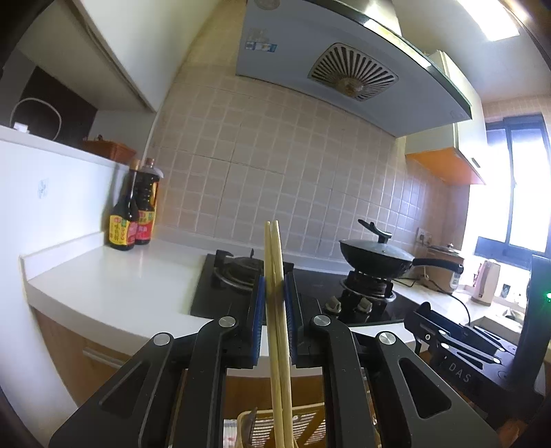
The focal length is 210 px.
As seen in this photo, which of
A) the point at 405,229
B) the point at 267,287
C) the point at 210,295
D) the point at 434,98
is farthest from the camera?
the point at 405,229

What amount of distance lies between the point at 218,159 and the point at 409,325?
807 millimetres

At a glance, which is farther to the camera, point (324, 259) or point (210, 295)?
point (324, 259)

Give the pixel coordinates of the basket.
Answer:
(306,423)

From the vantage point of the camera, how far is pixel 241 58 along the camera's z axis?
0.62 metres

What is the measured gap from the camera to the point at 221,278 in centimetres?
51.6

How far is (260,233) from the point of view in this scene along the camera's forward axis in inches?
33.92

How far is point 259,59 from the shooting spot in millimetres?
622

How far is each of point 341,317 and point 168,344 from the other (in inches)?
17.76

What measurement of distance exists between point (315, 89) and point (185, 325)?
3.193 feet

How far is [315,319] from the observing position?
7.8 cm

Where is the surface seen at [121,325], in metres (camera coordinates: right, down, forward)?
(-0.225, 0.142, 0.224)

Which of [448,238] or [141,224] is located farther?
[448,238]

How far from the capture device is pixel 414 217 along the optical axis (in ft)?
3.45

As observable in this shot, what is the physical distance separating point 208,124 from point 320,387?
903 millimetres

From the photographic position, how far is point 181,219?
0.78 metres

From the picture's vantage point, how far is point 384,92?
2.166 feet

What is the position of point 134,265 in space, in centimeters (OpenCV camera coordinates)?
(-35.5, 9.3, 44.2)
